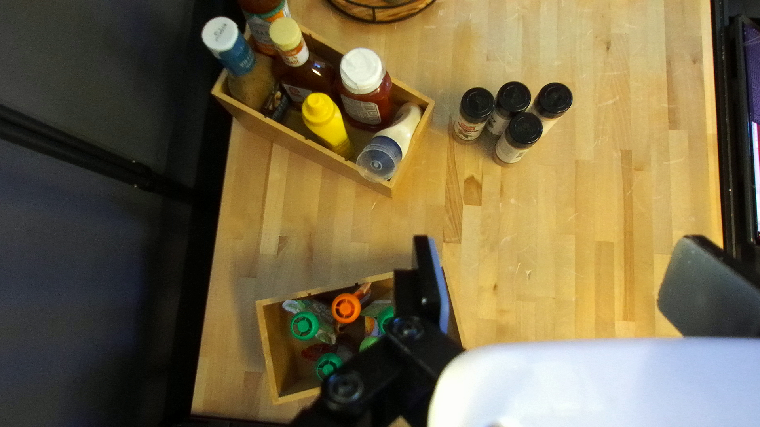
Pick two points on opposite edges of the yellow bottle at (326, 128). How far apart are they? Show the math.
Real size ≈ 3.9 cm
Endpoints: (318, 135), (341, 116)
Size in the image = √((341 - 318)² + (135 - 116)²) = 30 px
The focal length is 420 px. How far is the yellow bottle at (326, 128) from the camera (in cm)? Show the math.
Depth = focal length · real size / size in the image = 420 · 3.9 / 30 = 54.6 cm
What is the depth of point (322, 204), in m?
0.654
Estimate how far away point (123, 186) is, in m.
0.669
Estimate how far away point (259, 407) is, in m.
0.609
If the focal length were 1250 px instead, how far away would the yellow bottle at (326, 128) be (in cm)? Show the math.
Depth = focal length · real size / size in the image = 1250 · 3.9 / 30 = 162.5 cm
